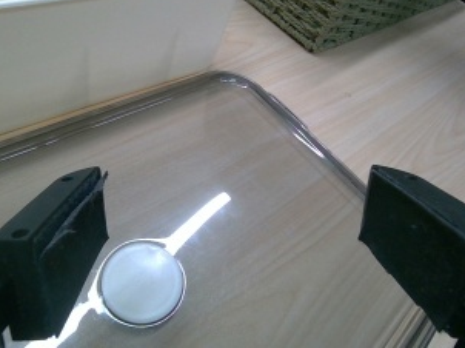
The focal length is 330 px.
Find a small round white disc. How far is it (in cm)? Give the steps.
Location: (140, 277)
Edge pixels: (100, 283), (183, 283)
Span in pixels = 183 - 100 = 83 px
Physical span ≈ 3.6 cm
Depth = focal length * physical span / span in pixels = 330 * 3.6 / 83 = 14.3 cm
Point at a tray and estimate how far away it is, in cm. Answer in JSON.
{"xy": [197, 143], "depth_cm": 20.9}
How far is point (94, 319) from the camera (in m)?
0.138
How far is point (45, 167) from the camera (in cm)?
17.5
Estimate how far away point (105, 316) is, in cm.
14.0
